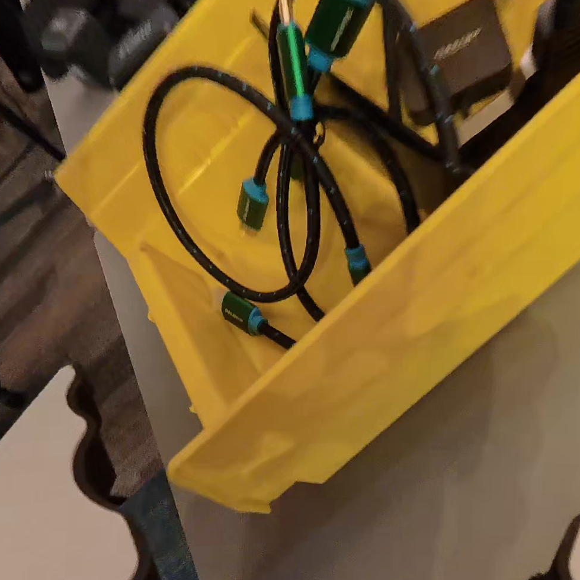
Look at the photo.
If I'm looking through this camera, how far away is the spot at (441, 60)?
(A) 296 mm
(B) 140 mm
(A) 296 mm
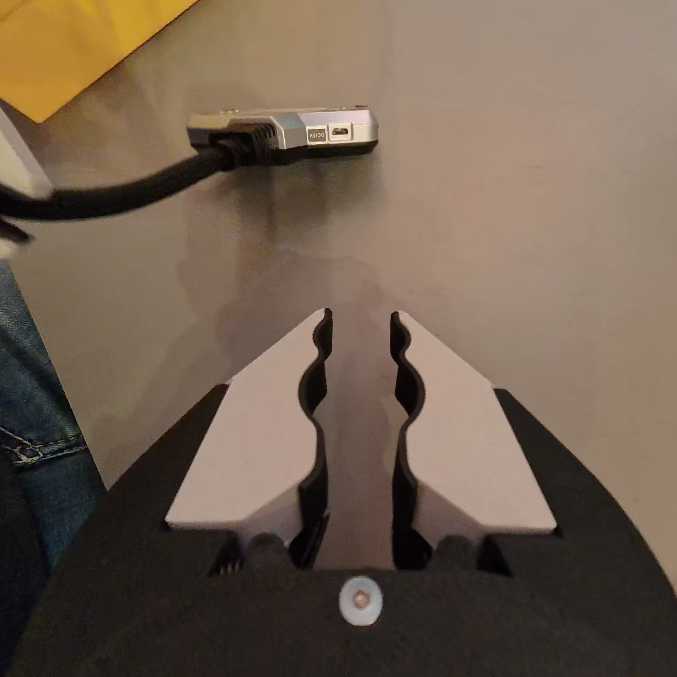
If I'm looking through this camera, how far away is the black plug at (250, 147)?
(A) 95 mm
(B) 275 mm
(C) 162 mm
(C) 162 mm
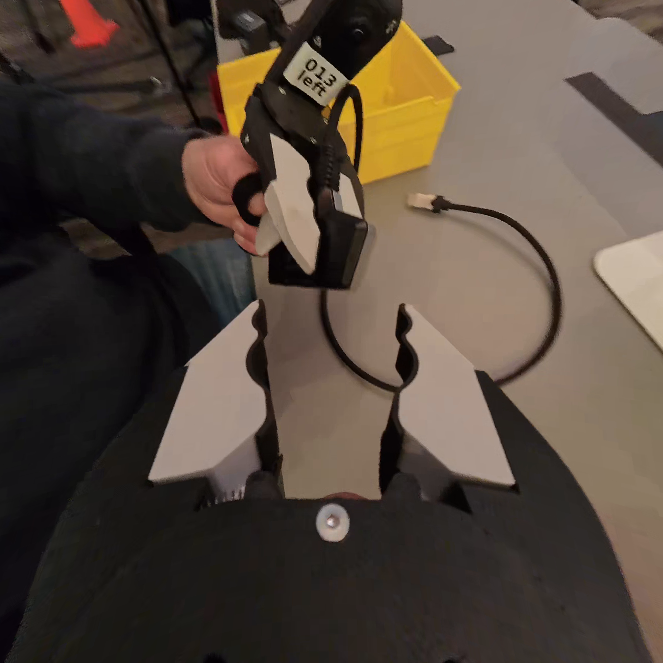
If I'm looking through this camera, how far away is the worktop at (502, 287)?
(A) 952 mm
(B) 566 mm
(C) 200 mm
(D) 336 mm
(D) 336 mm
